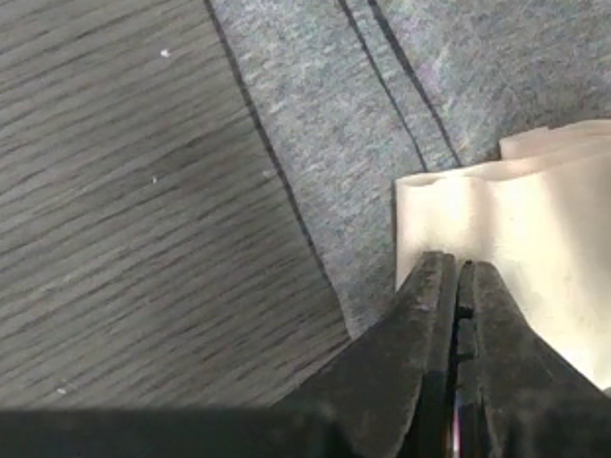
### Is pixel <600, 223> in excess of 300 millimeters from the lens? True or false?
false

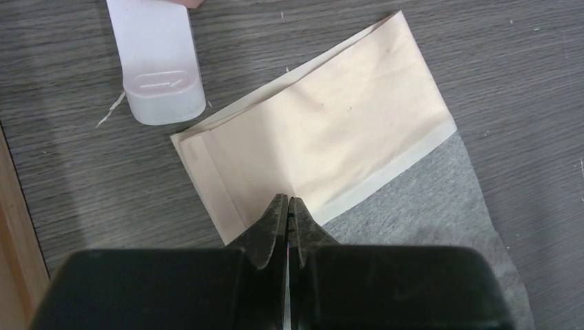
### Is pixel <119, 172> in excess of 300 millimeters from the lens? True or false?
false

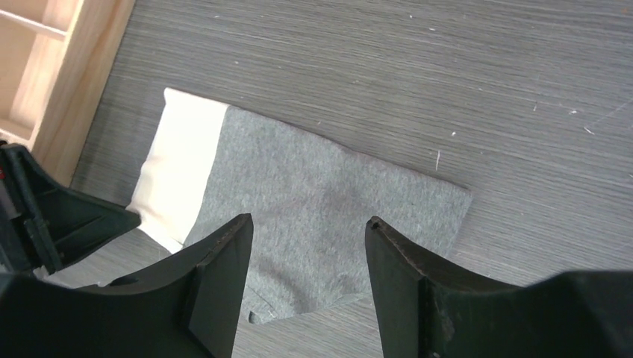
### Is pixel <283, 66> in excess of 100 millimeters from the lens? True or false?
true

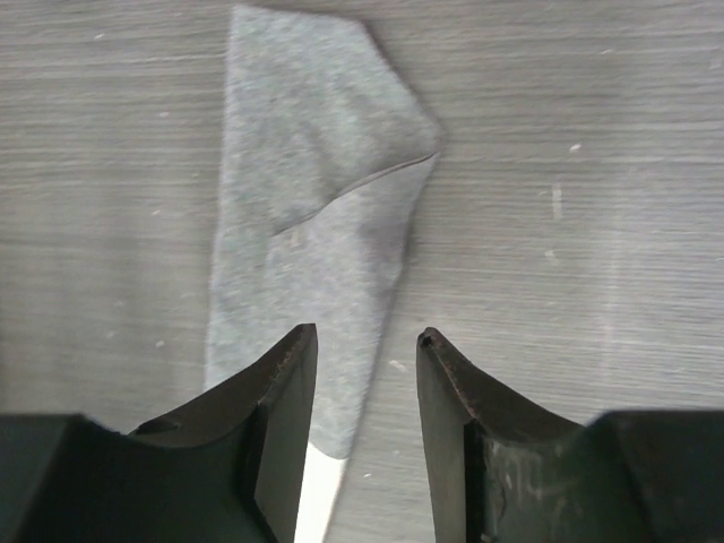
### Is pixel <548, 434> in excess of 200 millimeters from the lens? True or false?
false

